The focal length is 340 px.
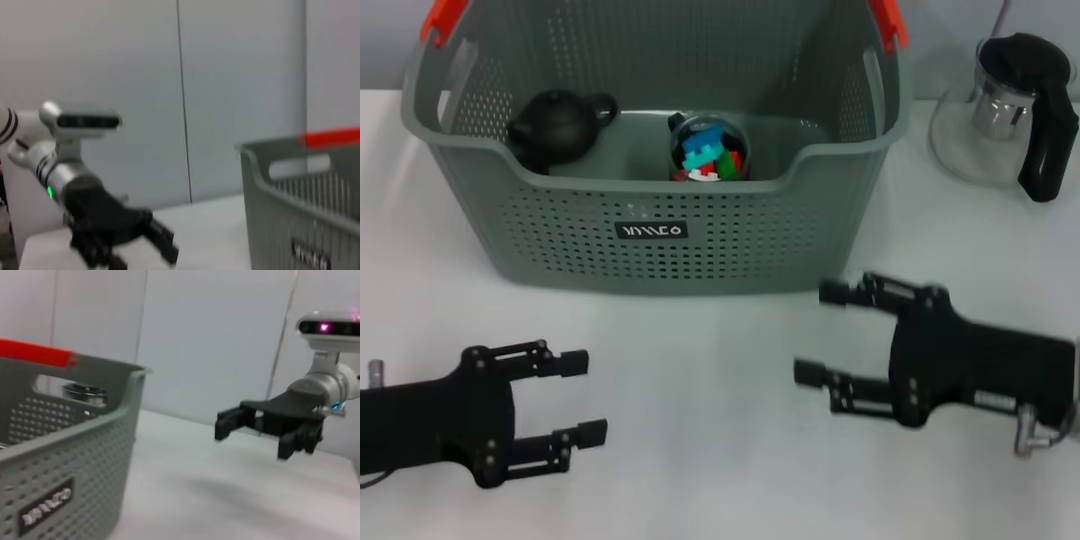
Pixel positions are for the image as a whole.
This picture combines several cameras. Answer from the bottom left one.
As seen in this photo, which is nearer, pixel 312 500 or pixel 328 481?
pixel 312 500

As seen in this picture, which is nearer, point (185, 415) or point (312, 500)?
point (312, 500)

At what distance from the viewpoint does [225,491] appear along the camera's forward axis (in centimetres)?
55.4

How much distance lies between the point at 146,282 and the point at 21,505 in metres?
0.83

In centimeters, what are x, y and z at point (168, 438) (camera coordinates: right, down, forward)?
(-1.7, 7.0, 77.8)

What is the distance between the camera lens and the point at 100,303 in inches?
29.89

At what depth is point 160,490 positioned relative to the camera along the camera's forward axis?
0.52 metres

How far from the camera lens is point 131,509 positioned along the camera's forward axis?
0.46 metres

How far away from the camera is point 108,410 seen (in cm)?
42.9

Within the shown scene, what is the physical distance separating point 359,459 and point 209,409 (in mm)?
385

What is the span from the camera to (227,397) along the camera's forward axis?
0.92 metres

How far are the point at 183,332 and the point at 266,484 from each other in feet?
1.63

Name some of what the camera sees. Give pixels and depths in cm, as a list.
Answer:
- bin wall [68,467]: 26.4 cm

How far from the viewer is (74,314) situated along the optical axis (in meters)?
0.68

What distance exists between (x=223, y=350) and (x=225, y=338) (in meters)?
0.03

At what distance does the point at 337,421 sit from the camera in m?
0.83

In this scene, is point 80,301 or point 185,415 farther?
point 185,415

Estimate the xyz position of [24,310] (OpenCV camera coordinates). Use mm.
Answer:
(-242, -154, 552)
